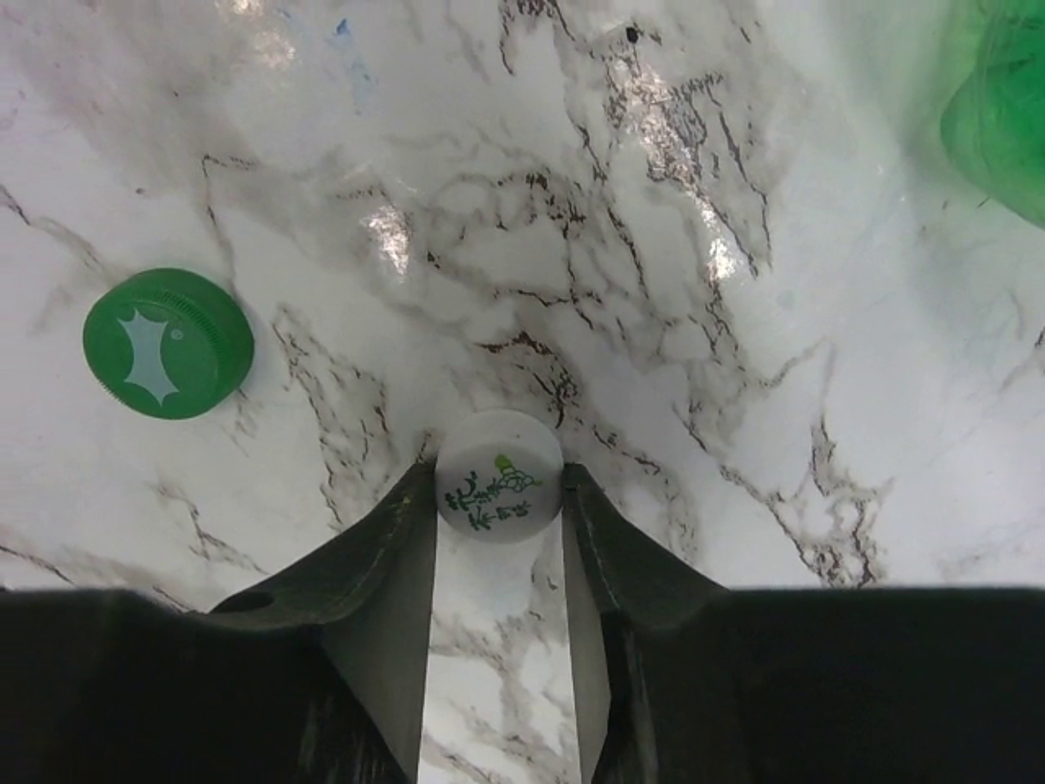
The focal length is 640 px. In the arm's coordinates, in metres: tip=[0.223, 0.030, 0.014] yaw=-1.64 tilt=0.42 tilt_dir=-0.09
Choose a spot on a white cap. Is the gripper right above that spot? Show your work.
White cap: at (498, 466)
Spot straight below the gripper: (500, 480)
Gap right in the picture ≈ 0.000 m
Gap up in the picture ≈ 0.009 m
Picture right, in the arm's axes = (cos(yaw), sin(yaw)) = (cos(-1.64), sin(-1.64)) = (-0.069, -0.998)
Picture up, in the arm's axes = (-sin(yaw), cos(yaw)) = (0.998, -0.069)
Move = gap right * picture right + gap up * picture up = 0.000 * (-0.069, -0.998) + 0.009 * (0.998, -0.069) = (0.009, -0.001) m
Goal = tip + move = (0.223, 0.030) + (0.009, -0.001) = (0.232, 0.029) m
Length of the move = sqrt(0.009^2 + (-0.001)^2) = 0.009 m
Lined up (within 0.02 m)? 0.009 < 0.02, so yes
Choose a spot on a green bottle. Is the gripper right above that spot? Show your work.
Green bottle: at (991, 126)
Spot straight below the gripper: (500, 480)
Gap right in the picture ≈ 0.083 m
Gap up in the picture ≈ 0.076 m
Picture right, in the arm's axes = (cos(yaw), sin(yaw)) = (cos(-1.64), sin(-1.64)) = (-0.069, -0.998)
Picture up, in the arm's axes = (-sin(yaw), cos(yaw)) = (0.998, -0.069)
Move = gap right * picture right + gap up * picture up = 0.083 * (-0.069, -0.998) + 0.076 * (0.998, -0.069) = (0.070, -0.088) m
Goal = tip + move = (0.223, 0.030) + (0.070, -0.088) = (0.293, -0.058) m
Length of the move = sqrt(0.070^2 + (-0.088)^2) = 0.112 m
Lined up (within 0.02 m)? 0.112 >= 0.02, so no
